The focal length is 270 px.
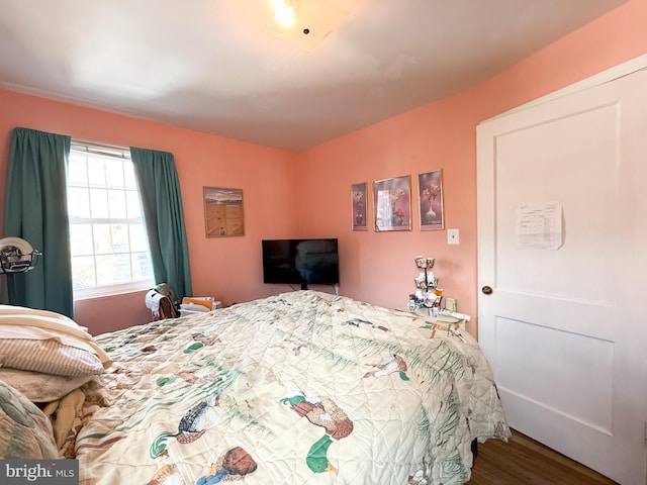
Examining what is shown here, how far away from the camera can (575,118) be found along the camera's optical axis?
150 centimetres

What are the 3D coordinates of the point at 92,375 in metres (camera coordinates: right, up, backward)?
(-0.83, -0.48, -0.97)

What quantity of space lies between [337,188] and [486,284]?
1.86 m

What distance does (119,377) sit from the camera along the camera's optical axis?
1.11 m

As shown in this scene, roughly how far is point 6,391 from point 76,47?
72.3 inches

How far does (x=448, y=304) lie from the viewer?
2168 mm

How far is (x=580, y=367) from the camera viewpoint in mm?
1540

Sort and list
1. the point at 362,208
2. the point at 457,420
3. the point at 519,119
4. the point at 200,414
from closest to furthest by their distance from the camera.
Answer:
the point at 200,414
the point at 457,420
the point at 519,119
the point at 362,208

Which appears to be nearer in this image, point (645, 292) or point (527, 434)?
point (645, 292)

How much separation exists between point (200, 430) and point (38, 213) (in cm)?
225

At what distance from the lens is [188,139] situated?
277 cm

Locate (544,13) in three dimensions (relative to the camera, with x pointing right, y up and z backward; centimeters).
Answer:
(112, 116, -136)

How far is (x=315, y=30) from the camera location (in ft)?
4.35

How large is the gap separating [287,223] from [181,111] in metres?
1.72

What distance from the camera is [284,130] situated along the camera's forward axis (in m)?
2.86

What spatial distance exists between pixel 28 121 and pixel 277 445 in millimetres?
2818

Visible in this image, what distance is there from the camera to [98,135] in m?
2.28

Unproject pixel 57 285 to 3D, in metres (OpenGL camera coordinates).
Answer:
(-2.03, -0.33, -2.05)

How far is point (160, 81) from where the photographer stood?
6.20 ft

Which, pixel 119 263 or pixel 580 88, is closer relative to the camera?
pixel 580 88

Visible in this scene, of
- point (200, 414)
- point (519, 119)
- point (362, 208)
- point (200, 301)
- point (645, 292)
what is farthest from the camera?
point (362, 208)

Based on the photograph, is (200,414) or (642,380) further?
(642,380)

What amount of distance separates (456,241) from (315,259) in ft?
4.92
